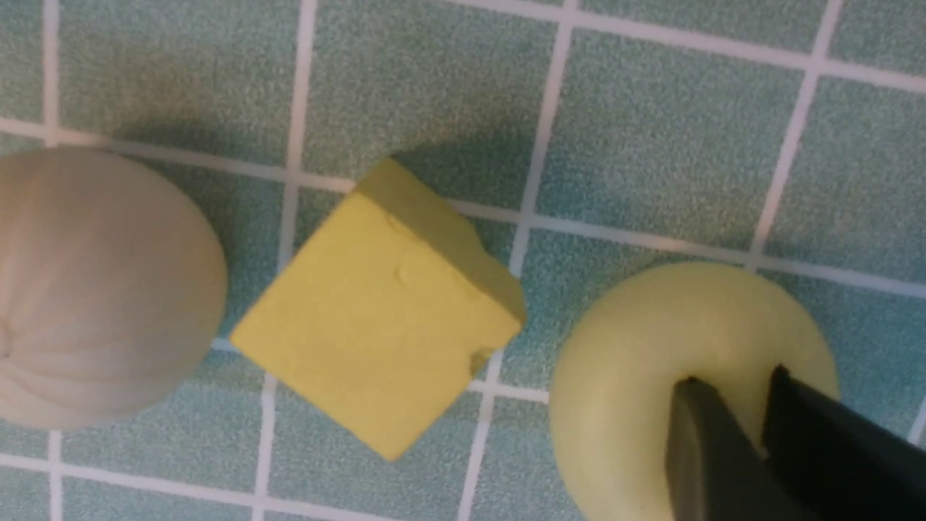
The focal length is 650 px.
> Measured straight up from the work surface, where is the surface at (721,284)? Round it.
2 centimeters.
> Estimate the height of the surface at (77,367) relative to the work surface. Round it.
4 centimeters.
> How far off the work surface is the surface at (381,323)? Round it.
3 centimeters.
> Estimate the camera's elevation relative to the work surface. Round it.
13 centimeters.
